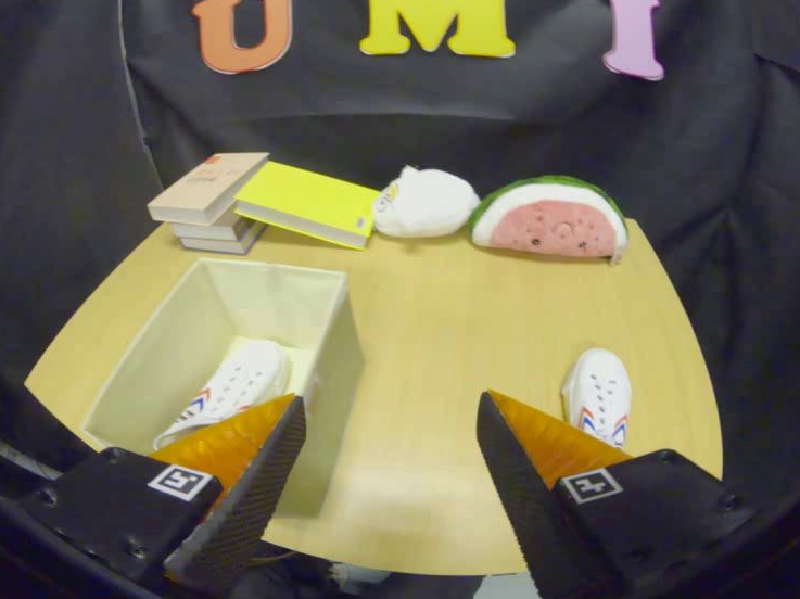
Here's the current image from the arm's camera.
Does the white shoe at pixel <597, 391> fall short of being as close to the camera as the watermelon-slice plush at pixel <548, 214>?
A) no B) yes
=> A)
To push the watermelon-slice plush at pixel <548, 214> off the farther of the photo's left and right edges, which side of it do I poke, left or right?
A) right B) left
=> A)
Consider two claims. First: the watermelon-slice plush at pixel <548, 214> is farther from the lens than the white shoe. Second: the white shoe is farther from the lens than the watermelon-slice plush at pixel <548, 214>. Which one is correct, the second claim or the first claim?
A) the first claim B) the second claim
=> A)
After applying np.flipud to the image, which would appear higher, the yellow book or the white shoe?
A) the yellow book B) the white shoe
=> B)
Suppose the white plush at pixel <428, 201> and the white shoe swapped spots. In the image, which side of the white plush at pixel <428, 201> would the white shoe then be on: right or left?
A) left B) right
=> A)
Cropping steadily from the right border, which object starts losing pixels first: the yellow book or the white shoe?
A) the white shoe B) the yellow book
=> A)
